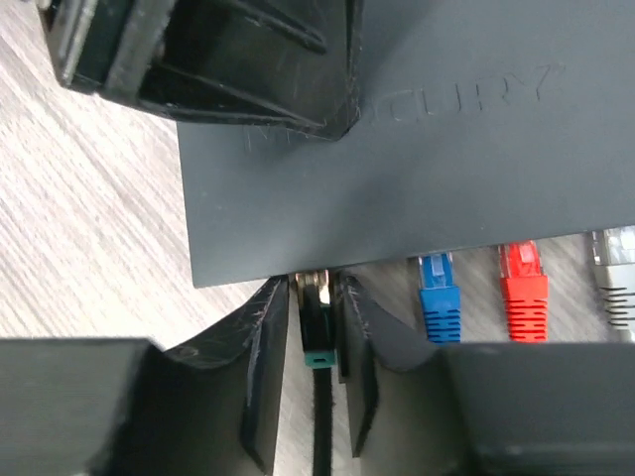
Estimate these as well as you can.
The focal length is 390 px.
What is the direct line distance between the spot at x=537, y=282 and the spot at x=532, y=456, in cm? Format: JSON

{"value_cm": 11.6}

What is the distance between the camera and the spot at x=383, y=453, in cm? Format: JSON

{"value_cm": 6.7}

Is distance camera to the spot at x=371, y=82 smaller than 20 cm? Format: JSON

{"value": true}

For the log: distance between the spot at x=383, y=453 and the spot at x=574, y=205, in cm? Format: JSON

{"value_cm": 9.8}

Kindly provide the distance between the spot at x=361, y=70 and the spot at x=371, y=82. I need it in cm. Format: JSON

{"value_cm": 0.5}

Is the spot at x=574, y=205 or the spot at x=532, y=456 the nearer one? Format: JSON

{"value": "spot at x=532, y=456"}

